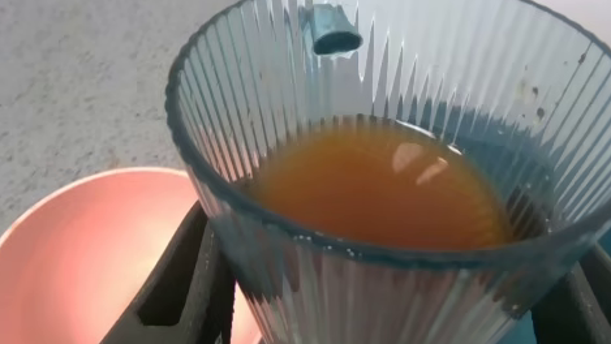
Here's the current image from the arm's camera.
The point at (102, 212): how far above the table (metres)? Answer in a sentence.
It's 0.049m up.
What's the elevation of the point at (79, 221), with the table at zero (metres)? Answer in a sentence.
Its height is 0.049m.
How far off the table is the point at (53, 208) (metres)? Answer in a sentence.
Its height is 0.066m.
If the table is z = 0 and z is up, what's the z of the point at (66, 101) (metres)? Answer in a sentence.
It's 0.000m up.
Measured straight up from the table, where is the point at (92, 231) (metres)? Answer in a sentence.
It's 0.039m up.
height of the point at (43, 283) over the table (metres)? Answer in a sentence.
It's 0.042m up.
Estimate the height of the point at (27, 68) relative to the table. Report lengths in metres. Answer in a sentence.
Its height is 0.000m.
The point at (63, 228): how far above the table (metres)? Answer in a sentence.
Its height is 0.052m.
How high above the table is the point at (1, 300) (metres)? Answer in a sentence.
Its height is 0.062m.
